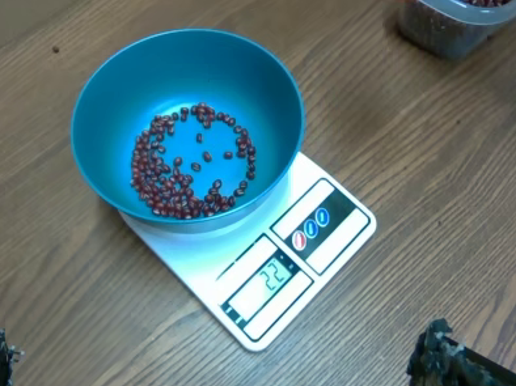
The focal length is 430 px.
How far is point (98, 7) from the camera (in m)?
0.51
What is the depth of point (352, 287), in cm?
34.5
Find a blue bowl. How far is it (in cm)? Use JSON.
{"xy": [184, 68], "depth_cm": 35.8}
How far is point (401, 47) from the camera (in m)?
0.45
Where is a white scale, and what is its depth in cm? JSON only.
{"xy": [265, 261], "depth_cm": 33.8}
